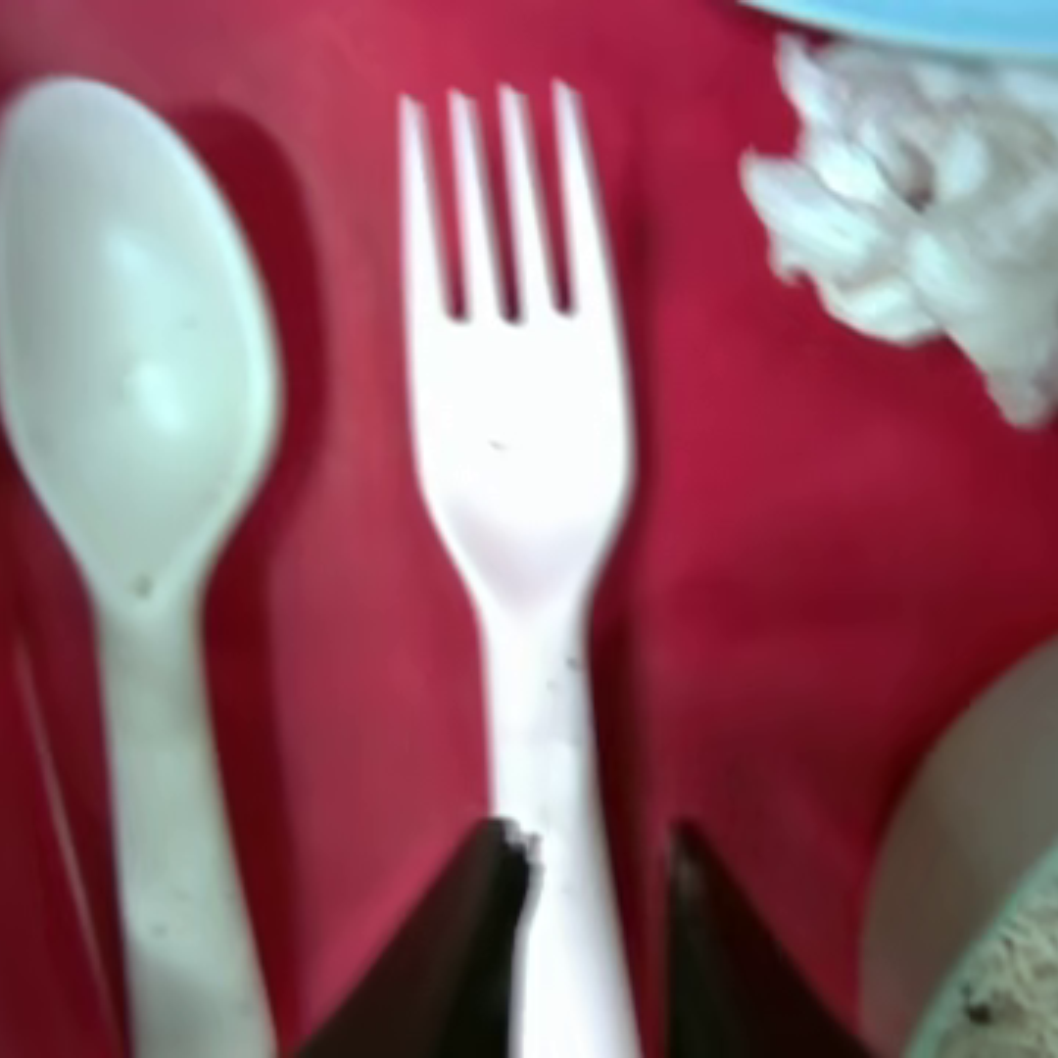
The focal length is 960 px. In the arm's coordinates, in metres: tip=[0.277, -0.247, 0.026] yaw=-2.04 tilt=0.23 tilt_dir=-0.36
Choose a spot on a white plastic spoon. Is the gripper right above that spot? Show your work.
White plastic spoon: at (127, 304)
Where the gripper would land: (592, 768)
Gap right in the picture ≈ -0.052 m
Gap up in the picture ≈ 0.056 m
Picture right, in the arm's axes = (cos(yaw), sin(yaw)) = (cos(-2.04), sin(-2.04)) = (-0.452, -0.892)
Picture up, in the arm's axes = (-sin(yaw), cos(yaw)) = (0.892, -0.452)
Move = gap right × picture right + gap up × picture up = -0.052 × (-0.452, -0.892) + 0.056 × (0.892, -0.452) = (0.073, 0.021) m
New position = tip + move = (0.277, -0.247) + (0.073, 0.021) = (0.350, -0.226) m
Distance to move = √(0.073² + 0.021²) = 0.076 m
Lined up (within 0.02 m)? 0.076 ≥ 0.02, so no
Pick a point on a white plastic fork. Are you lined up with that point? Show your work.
White plastic fork: at (518, 371)
Where the gripper would land: (592, 768)
Gap right in the picture ≈ -0.009 m
Gap up in the picture ≈ 0.048 m
Picture right, in the arm's axes = (cos(yaw), sin(yaw)) = (cos(-2.04), sin(-2.04)) = (-0.452, -0.892)
Picture up, in the arm's axes = (-sin(yaw), cos(yaw)) = (0.892, -0.452)
Move = gap right × picture right + gap up × picture up = -0.009 × (-0.452, -0.892) + 0.048 × (0.892, -0.452) = (0.047, -0.014) m
New position = tip + move = (0.277, -0.247) + (0.047, -0.014) = (0.324, -0.261) m
Distance to move = √(0.047² + (-0.014)²) = 0.049 m
Lined up (within 0.02 m)? 0.049 ≥ 0.02, so no
